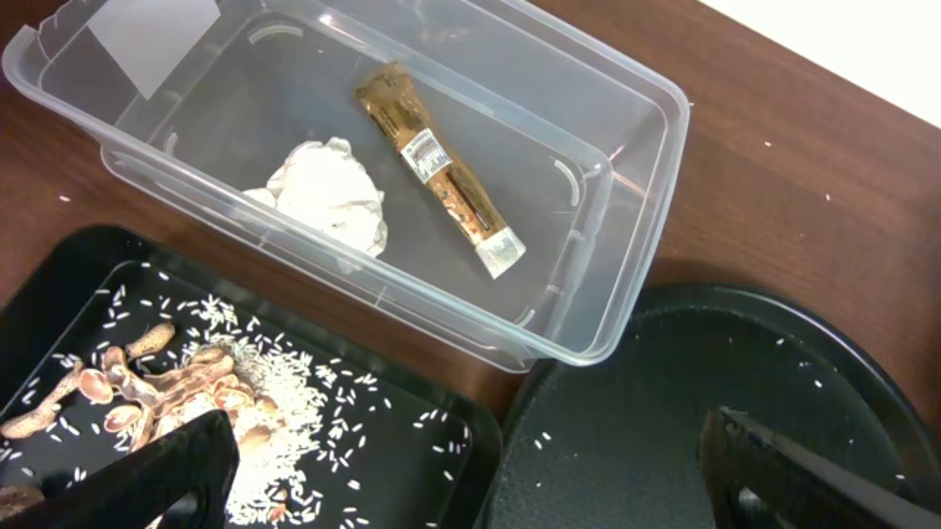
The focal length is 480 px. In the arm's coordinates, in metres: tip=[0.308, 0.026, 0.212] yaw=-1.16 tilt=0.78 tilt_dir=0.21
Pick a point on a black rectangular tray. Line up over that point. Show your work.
Black rectangular tray: pixel (53, 316)
Going straight down, the gripper lands at: (401, 421)
Error right in the picture ≈ -0.203 m
Error up in the picture ≈ 0.056 m
Picture right, in the arm's axes = (cos(yaw), sin(yaw)) = (cos(-1.16), sin(-1.16)) = (0.399, -0.917)
Picture up, in the arm's axes = (-sin(yaw), cos(yaw)) = (0.917, 0.399)
Move = error right × picture right + error up × picture up = -0.203 × (0.399, -0.917) + 0.056 × (0.917, 0.399) = (-0.030, 0.208) m
Target = tip + move = (0.308, 0.026) + (-0.030, 0.208) = (0.278, 0.234) m
Length of the move = √((-0.030)² + 0.208²) = 0.210 m
Lined up to begin with (within 0.02 m)? 0.210 ≥ 0.02, so no
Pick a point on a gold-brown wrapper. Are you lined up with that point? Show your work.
Gold-brown wrapper: pixel (387, 94)
Going straight down, the gripper lands at: (401, 421)
Error right in the picture ≈ -0.023 m
Error up in the picture ≈ 0.220 m
Picture right, in the arm's axes = (cos(yaw), sin(yaw)) = (cos(-1.16), sin(-1.16)) = (0.399, -0.917)
Picture up, in the arm's axes = (-sin(yaw), cos(yaw)) = (0.917, 0.399)
Move = error right × picture right + error up × picture up = -0.023 × (0.399, -0.917) + 0.220 × (0.917, 0.399) = (0.193, 0.109) m
Target = tip + move = (0.308, 0.026) + (0.193, 0.109) = (0.501, 0.135) m
Length of the move = √(0.193² + 0.109²) = 0.222 m
Lined up (within 0.02 m)? 0.222 ≥ 0.02, so no
